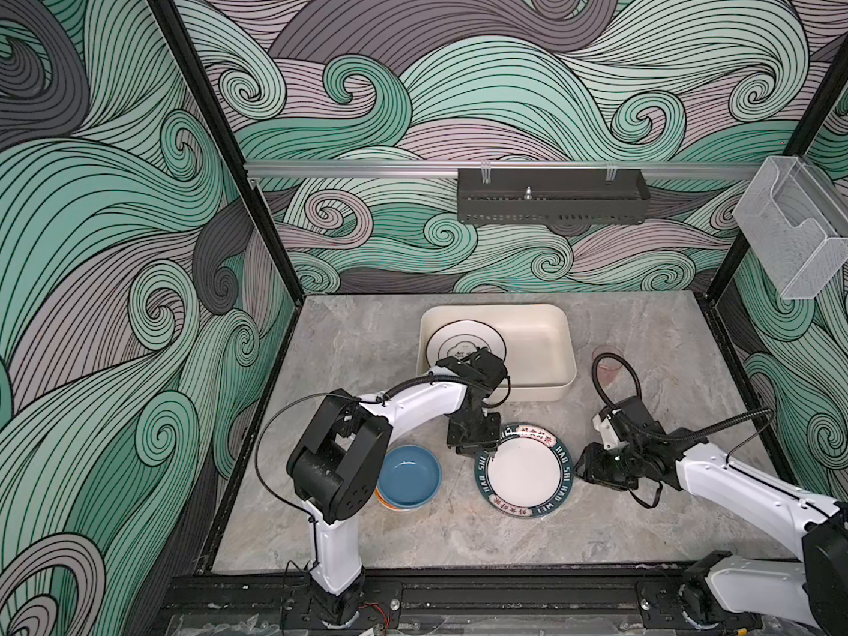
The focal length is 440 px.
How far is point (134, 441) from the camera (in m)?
0.70
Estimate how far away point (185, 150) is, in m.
0.82
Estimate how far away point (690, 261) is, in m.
1.22
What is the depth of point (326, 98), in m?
0.88
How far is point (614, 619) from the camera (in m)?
0.74
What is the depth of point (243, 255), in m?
1.02
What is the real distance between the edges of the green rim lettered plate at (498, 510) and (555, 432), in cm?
20.1
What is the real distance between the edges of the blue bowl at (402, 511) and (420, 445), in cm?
12.0
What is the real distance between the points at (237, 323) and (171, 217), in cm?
27.6
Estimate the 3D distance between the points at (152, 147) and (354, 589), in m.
0.80
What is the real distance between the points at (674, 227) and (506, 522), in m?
0.84
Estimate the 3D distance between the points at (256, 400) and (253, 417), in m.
0.04
